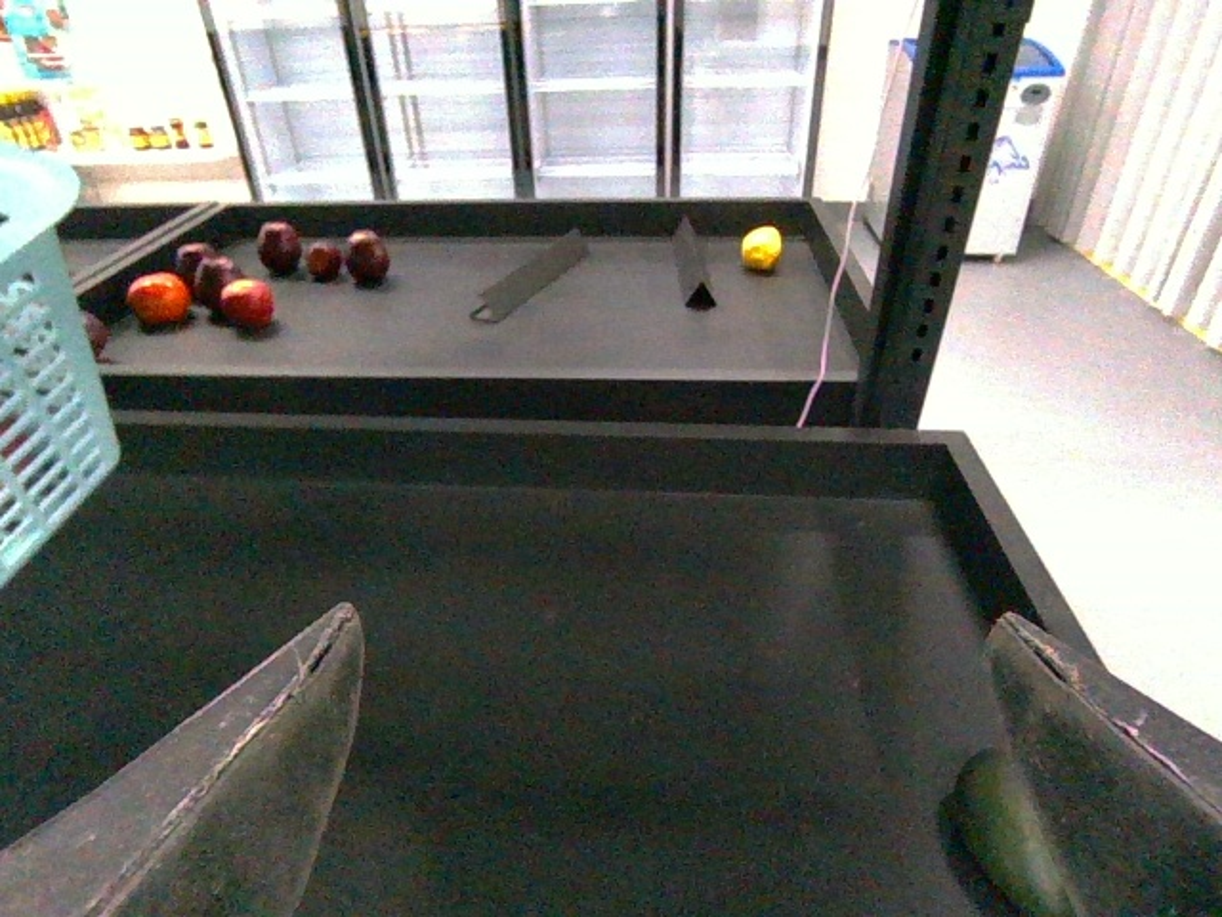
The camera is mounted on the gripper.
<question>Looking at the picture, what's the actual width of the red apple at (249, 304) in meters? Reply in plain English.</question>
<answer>Best guess: 0.08 meters.</answer>
